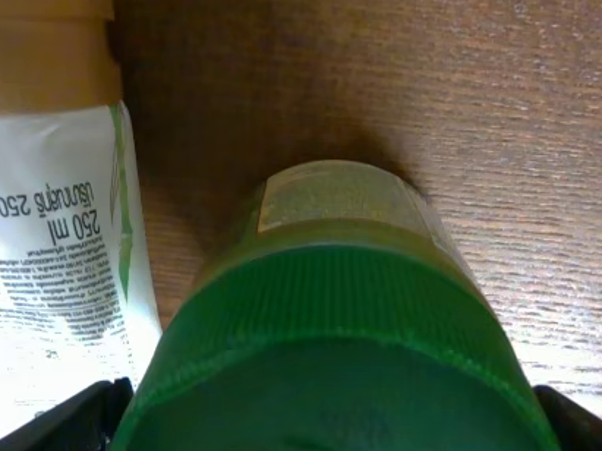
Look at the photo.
How far does the camera sit from the spot at (541,167) (cm)? Return JSON. Answer: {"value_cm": 13.1}
I'm checking: the spot at (49,274) further than 4.1 cm from the camera? Return JSON. Answer: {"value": true}
State how much farther from the camera the spot at (160,233) is than the spot at (239,419). [cm] Return JSON. Answer: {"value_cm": 8.2}
How far back from the lens is the spot at (94,366) (cm)? Return JSON. Answer: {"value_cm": 11.7}
Is it the spot at (555,378) or the spot at (78,317) that's closer to the camera? Return JSON. Answer: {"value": "spot at (78,317)"}
